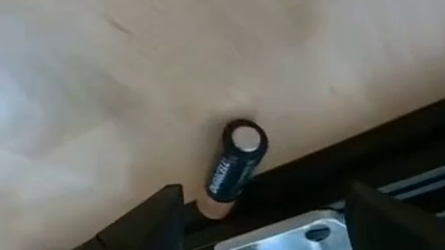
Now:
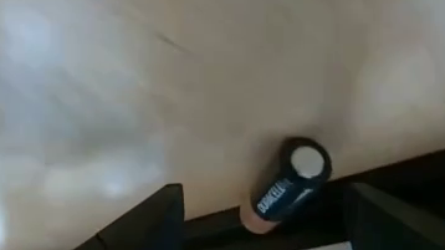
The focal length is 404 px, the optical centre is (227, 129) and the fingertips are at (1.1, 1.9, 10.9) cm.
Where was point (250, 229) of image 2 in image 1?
[207, 215]
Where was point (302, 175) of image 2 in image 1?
[243, 150]
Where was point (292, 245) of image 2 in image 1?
[247, 230]
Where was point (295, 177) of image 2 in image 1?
[237, 152]
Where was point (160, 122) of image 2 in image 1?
[117, 107]
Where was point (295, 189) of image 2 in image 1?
[239, 164]
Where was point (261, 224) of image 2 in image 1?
[216, 208]
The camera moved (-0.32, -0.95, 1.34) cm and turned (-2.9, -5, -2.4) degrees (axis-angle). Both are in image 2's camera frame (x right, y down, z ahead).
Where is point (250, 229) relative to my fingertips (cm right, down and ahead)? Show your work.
In image 1: (207, 215)
Lens distortion: small
Corrected for the turn = (207, 215) rotated by (2.9, 5, 2.4) degrees = (239, 194)
Shift in y = 194 - 229 = -35 px
Pixels from centre = 194 - 129 = 65 px
Depth = (focal length * move down - pixels from centre * move ahead) / shift = (404 * (-0.95) - 65 * 1.34) / (-35) = (-383.8 - 87.1) / (-35) = -470.9 / (-35) = 13.5 cm
Right of the camera = (x - centre x) * depth / focal length = (250 - 227) * 13.5 / 404 = 0.8 cm
Down from the camera = (y - centre y) * depth / focal length = (229 - 129) * 13.5 / 404 = 3.3 cm
From the fingertips = (right, down, depth) - fingertips = (0.8, 3.3, 13.5) - (1.1, 1.9, 10.9) = (-0.3, 1.4, 2.6) cm
Between the fingers? no
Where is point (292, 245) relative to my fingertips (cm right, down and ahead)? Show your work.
In image 1: (247, 230)
Lens distortion: small
Corrected for the turn = (247, 230) rotated by (2.9, 5, 2.4) degrees = (278, 211)
Shift in y = 211 - 245 = -34 px
Pixels from centre = 211 - 129 = 82 px
Depth = (focal length * move down - pixels from centre * move ahead) / shift = (404 * (-0.95) - 82 * 1.34) / (-34) = (-383.8 - 109.88) / (-34) = -493.68 / (-34) = 14.5 cm
Right of the camera = (x - centre x) * depth / focal length = (292 - 227) * 14.5 / 404 = 2.3 cm
Down from the camera = (y - centre y) * depth / focal length = (245 - 129) * 14.5 / 404 = 4.2 cm
From the fingertips = (right, down, depth) - fingertips = (2.3, 4.2, 14.5) - (1.1, 1.9, 10.9) = (1.2, 2.3, 3.6) cm
Between the fingers? no
